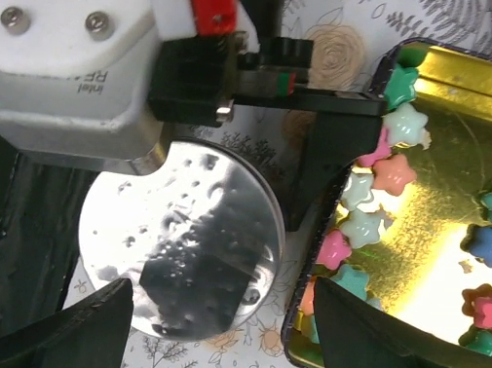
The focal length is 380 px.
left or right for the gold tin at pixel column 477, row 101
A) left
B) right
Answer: B
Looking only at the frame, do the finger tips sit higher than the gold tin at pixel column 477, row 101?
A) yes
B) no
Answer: B
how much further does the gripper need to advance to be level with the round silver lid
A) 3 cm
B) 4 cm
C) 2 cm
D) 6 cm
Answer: C
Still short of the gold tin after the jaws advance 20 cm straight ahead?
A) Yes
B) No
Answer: B
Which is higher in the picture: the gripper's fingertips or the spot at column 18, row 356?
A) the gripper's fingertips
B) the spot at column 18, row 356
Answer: A
